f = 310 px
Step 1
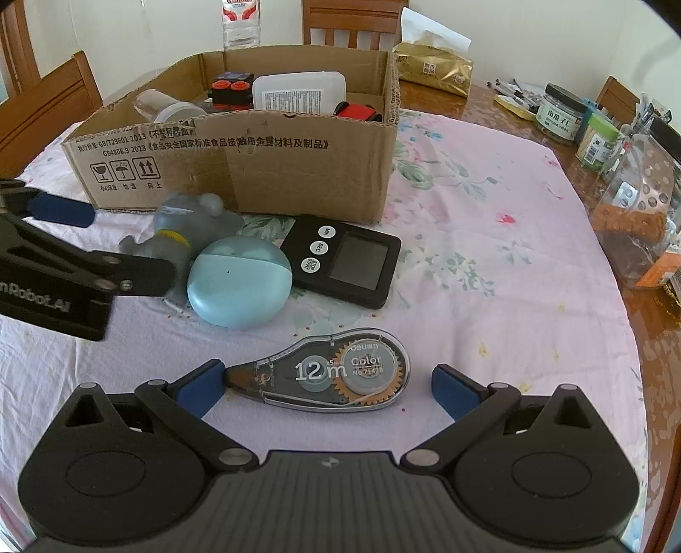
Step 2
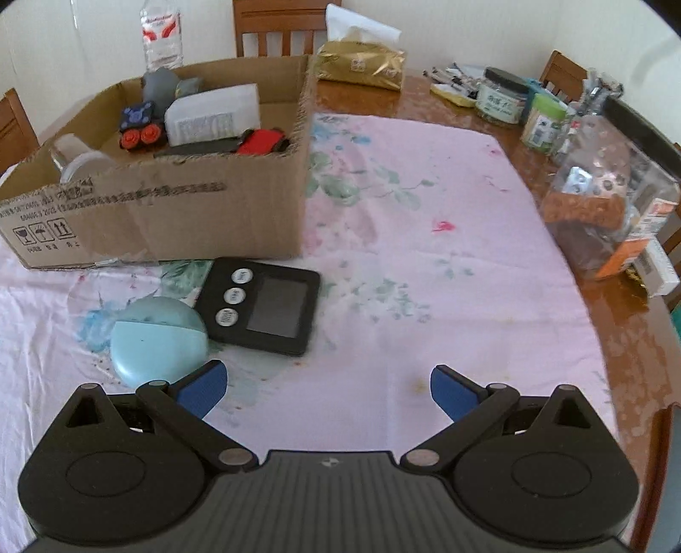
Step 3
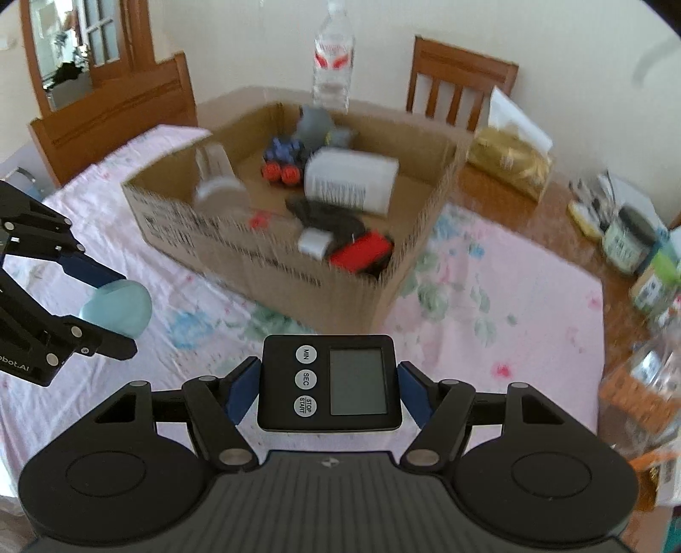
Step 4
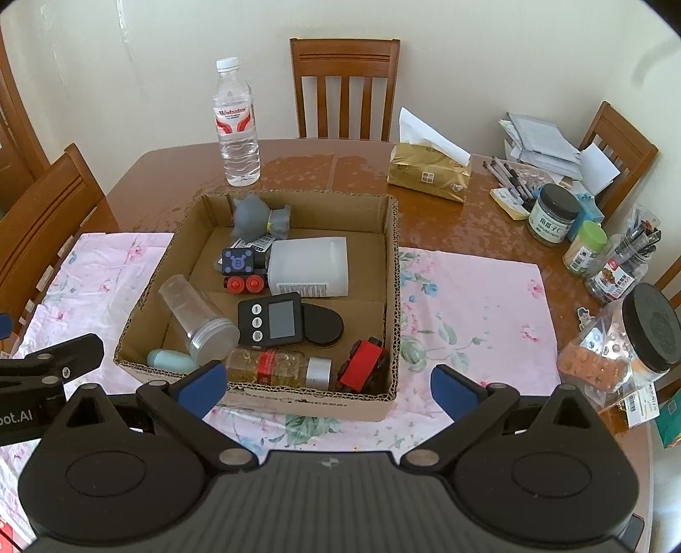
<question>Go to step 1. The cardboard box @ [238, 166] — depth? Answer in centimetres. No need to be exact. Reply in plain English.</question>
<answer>Depth: 18 centimeters.</answer>
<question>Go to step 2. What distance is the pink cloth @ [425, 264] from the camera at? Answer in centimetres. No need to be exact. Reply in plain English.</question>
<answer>About 20 centimeters.</answer>
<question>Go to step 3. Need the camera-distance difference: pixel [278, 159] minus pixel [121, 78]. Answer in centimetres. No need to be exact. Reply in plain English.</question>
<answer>Just about -14 centimeters.</answer>
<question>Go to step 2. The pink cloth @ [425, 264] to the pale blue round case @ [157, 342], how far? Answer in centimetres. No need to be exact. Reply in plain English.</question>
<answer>The distance is about 17 centimeters.</answer>
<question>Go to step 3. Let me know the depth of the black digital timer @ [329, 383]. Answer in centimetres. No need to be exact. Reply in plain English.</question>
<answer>Somewhere near 14 centimeters.</answer>
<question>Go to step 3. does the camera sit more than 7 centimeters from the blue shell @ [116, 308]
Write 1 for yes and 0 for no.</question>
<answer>1</answer>
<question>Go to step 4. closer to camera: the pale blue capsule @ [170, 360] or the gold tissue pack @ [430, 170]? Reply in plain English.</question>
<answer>I'd say the pale blue capsule.</answer>
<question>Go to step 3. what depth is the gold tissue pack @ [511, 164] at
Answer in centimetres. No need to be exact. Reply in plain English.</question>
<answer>Close to 38 centimeters.</answer>
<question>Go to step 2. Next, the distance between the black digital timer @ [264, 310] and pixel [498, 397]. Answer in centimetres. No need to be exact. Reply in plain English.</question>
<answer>Best guess: 12 centimeters.</answer>
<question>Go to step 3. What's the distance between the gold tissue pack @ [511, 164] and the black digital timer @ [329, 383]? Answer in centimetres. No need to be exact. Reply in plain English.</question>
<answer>roughly 42 centimeters</answer>
